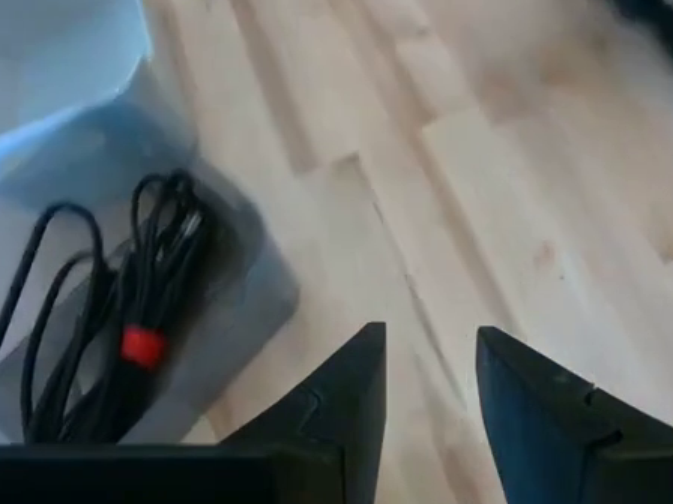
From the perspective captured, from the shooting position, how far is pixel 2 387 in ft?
1.02

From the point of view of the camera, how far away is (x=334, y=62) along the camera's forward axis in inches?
13.77

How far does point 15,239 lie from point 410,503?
304mm

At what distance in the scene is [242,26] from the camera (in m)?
0.38

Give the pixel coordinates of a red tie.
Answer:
(135, 344)

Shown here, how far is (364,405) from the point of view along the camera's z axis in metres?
0.07

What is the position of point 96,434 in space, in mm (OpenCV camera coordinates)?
(-122, 94, 260)

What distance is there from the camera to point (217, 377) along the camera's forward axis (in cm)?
28.3

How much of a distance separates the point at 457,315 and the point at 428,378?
1.50 inches

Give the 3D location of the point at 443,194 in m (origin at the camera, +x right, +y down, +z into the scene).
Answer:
(0.066, -0.035, 0.294)

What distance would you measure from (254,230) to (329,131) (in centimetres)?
8.3

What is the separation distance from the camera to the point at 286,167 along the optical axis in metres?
0.33

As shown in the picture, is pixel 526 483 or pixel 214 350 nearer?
pixel 526 483

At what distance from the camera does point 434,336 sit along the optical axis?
0.26 meters

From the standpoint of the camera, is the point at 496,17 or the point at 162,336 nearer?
the point at 162,336

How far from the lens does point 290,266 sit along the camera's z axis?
299 millimetres

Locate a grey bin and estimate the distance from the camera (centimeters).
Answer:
(227, 311), 29.6 centimeters

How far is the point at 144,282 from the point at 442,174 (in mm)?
185

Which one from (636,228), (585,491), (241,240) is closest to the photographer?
(585,491)
